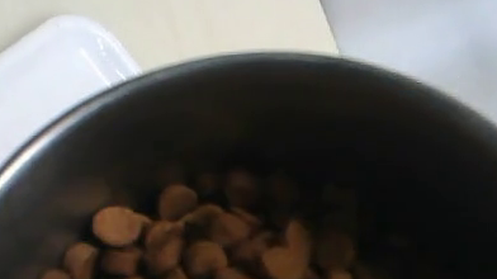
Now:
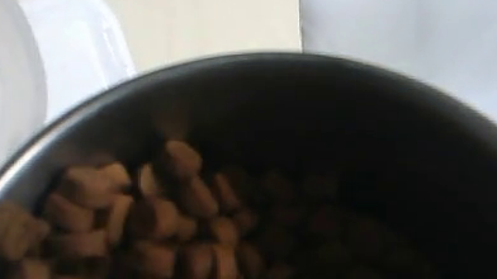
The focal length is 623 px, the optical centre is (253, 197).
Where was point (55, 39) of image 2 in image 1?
[61, 74]
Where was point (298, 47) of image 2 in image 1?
[316, 3]
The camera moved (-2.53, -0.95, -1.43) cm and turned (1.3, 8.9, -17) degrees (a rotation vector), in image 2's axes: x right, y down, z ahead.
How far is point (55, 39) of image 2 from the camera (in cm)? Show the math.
Same point in image 1: (61, 74)
Lens distortion: small
Without the rotation = (61, 74) rotated by (-1.3, -8.9, 17) degrees = (-2, 14)
Parallax in x = -2 − 55 = -57 px
Pixels from centre = -2 − 253 = -255 px
Depth = (focal length × move right − pixels from centre × move ahead) ÷ parallax = (623 × (-2.53) − (-255) × (-1.43)) ÷ (-57) = (-1576.19 − 364.65) ÷ (-57) = -1940.84 ÷ (-57) = 34.0 cm
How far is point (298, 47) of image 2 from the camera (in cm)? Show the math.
Same point in image 1: (316, 3)
Lens distortion: small
Without the rotation = (316, 3) rotated by (-1.3, -8.9, 17) degrees = (271, 32)
Parallax in x = 271 − 298 = -27 px
Pixels from centre = 271 − 253 = 18 px
Depth = (focal length × move right − pixels from centre × move ahead) ÷ parallax = (623 × (-2.53) − 18 × (-1.43)) ÷ (-27) = (-1576.19 − (-25.74)) ÷ (-27) = -1550.45 ÷ (-27) = 57.4 cm
